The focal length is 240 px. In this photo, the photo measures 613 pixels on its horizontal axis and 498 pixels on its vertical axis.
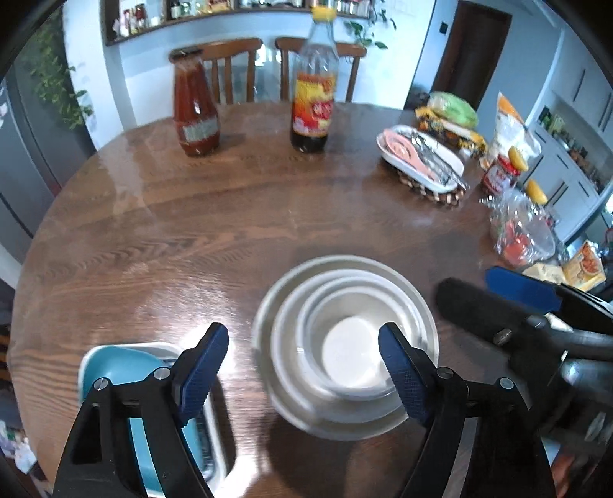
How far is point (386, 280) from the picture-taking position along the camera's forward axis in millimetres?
177

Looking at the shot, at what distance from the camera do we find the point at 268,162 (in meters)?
0.335

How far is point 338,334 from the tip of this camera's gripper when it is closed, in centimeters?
4.4

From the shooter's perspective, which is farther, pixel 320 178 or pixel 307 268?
pixel 320 178

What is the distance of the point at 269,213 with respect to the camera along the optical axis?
28.1 cm

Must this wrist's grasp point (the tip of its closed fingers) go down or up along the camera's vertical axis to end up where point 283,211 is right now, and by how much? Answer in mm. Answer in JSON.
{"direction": "up", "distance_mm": 97}

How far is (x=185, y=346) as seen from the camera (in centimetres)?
19.1

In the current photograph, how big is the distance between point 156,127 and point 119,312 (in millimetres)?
432

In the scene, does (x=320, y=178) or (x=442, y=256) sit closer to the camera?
(x=442, y=256)

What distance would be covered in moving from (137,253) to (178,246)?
5.8 centimetres

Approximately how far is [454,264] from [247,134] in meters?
0.401

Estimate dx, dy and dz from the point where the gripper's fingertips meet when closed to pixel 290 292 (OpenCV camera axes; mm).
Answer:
(-10, -13, 39)

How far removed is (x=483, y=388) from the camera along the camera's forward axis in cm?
6.1

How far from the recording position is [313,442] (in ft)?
0.523

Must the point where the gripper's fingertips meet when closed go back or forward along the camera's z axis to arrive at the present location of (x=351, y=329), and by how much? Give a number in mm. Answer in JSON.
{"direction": "forward", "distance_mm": 36}

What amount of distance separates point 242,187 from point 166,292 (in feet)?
0.557

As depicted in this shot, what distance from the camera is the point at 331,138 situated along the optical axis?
1.288ft

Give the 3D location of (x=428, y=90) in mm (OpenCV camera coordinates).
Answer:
(1700, -2345, 2283)

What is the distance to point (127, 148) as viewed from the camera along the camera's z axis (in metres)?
0.355

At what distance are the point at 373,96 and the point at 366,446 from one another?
1574mm

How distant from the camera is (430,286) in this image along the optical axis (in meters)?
0.250

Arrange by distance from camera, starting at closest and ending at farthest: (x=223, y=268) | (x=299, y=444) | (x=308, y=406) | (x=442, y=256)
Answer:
1. (x=308, y=406)
2. (x=299, y=444)
3. (x=223, y=268)
4. (x=442, y=256)

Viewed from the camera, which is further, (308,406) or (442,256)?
(442,256)

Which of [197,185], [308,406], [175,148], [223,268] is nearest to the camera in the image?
[308,406]

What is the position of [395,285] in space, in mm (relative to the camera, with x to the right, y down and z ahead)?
(72, 19, 176)

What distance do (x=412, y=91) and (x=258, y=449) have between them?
11.339 ft

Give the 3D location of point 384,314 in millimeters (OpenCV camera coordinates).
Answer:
(61, 40, 170)
